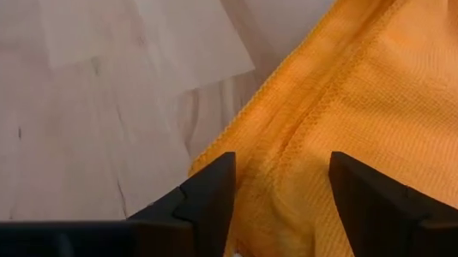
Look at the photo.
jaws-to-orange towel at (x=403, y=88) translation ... 2.0 in to the right / 0.9 in up / 0.8 in forward
